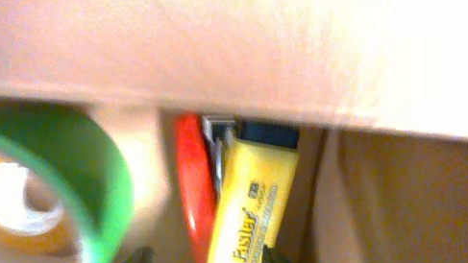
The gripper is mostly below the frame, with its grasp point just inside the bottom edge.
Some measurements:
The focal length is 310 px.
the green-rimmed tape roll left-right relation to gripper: left
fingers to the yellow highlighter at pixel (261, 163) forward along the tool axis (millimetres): 26
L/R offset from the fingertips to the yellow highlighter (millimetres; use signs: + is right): 19
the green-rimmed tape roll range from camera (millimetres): 113
